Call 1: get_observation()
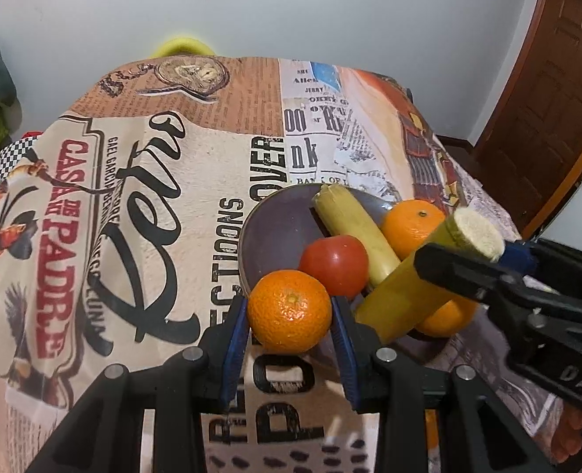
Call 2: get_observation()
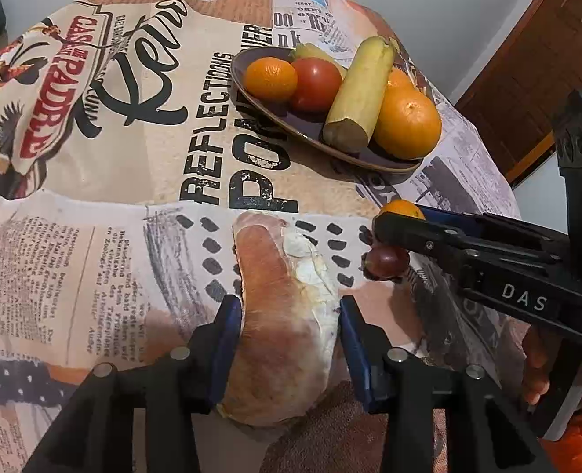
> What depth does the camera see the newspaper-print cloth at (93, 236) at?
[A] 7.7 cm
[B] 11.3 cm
B
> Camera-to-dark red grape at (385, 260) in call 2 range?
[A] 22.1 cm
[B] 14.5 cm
B
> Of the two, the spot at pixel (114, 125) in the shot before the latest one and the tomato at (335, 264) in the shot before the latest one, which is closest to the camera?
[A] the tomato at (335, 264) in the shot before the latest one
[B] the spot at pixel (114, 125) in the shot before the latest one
A
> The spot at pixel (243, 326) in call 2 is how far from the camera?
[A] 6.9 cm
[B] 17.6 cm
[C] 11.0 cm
C
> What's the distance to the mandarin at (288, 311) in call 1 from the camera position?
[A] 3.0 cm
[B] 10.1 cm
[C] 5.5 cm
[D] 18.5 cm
B
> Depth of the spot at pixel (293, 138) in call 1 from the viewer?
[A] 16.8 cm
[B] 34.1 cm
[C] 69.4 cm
B
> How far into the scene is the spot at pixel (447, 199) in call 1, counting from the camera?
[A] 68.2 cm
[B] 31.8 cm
B
